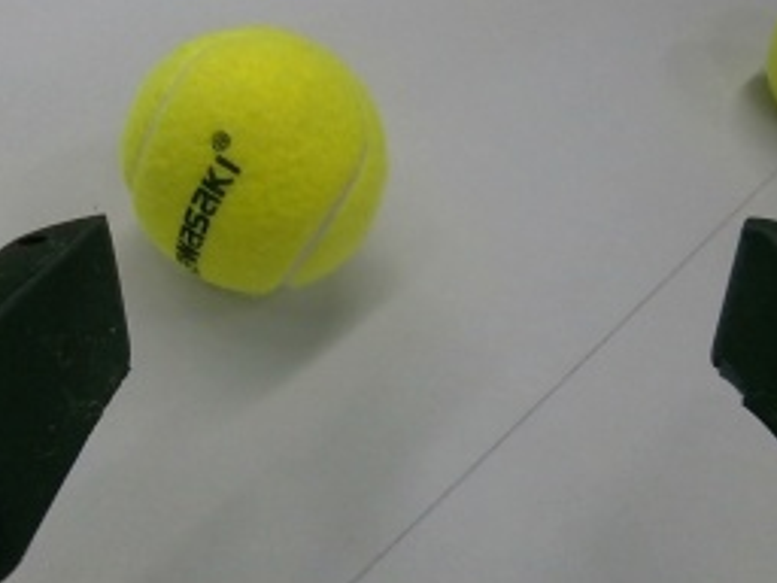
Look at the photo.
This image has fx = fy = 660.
**Question:** how wide would u say the fuzzy yellow-green tennis ball at [253, 153] is
I need it in millimeters.
**Answer:** 61

**Question:** How much distance separates the camera from the fuzzy yellow-green tennis ball at [253, 153] (millimeters)?
**Answer:** 139

